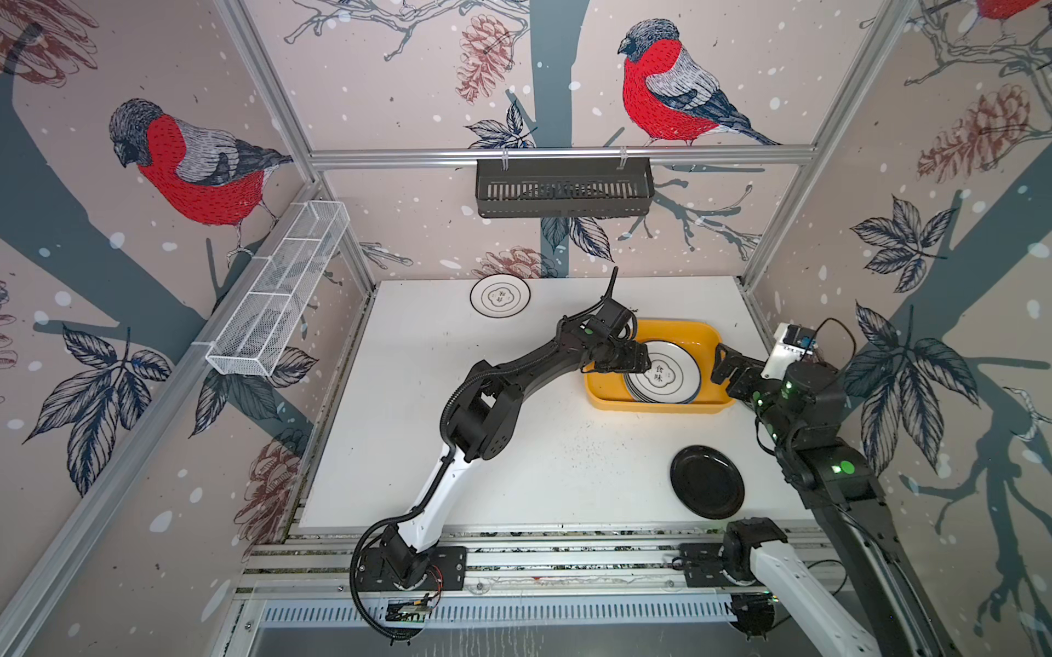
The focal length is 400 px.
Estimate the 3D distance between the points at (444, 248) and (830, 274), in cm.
98.3
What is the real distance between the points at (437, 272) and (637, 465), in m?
0.80
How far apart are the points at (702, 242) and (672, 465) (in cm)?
65.1
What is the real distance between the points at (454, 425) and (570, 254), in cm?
72.8
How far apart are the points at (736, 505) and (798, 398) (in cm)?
40.7
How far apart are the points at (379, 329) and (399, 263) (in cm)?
22.3
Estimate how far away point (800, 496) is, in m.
0.51
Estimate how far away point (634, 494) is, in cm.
83.8
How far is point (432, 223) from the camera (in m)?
1.12
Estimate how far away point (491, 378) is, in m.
0.61
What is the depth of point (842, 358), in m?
0.87
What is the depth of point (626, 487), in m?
0.85
